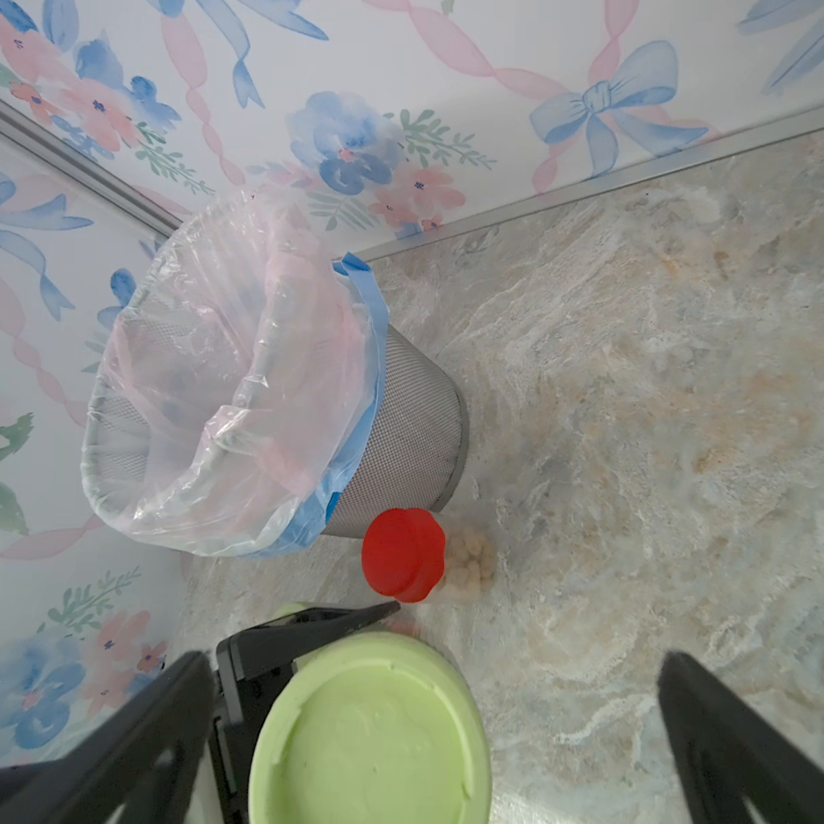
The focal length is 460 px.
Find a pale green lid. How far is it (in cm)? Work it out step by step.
Location: (372, 750)
Opposite edges: (263, 727), (482, 727)
Span in pixels = 482 - 263 = 219 px
Actual span ~ 7.3 cm
Distance = focal length * actual span / span in pixels = 460 * 7.3 / 219 = 15.3 cm
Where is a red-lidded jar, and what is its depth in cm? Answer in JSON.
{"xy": [427, 559], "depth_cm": 36.5}
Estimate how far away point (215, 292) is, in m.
0.462
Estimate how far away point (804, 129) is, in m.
0.422
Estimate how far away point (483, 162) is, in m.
0.568
